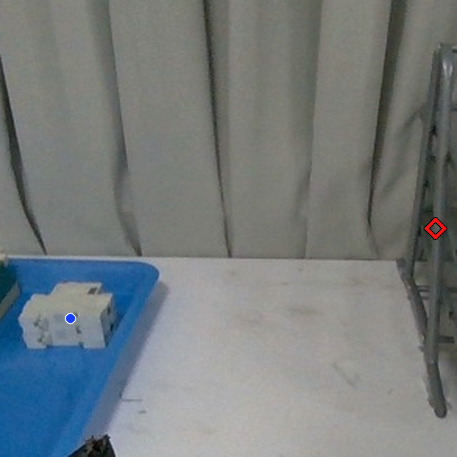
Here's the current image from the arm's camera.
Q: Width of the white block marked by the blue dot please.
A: 0.085 meters
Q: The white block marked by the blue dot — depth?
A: 0.566 meters
